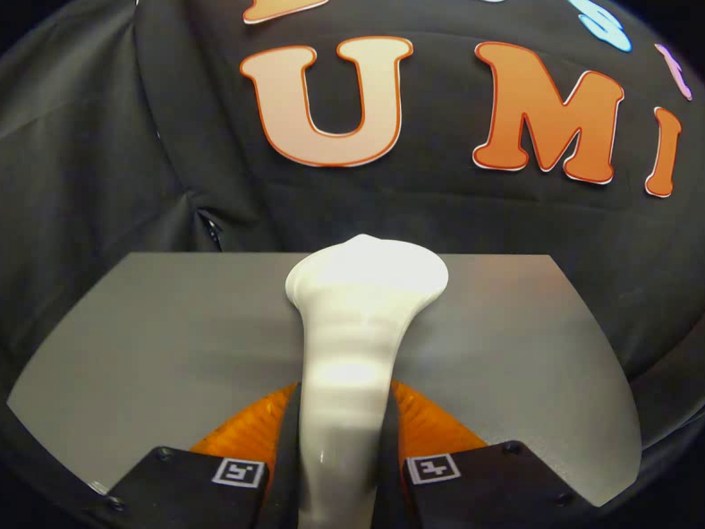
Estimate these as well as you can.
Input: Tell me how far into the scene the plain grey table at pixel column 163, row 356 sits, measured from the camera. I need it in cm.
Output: 17.0 cm
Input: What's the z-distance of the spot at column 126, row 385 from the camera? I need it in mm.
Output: 144 mm
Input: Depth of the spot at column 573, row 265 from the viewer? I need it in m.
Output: 0.622 m
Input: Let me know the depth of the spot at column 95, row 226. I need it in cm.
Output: 42.9 cm
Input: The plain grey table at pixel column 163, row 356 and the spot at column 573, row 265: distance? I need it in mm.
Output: 863 mm
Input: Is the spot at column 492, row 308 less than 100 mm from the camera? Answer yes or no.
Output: no
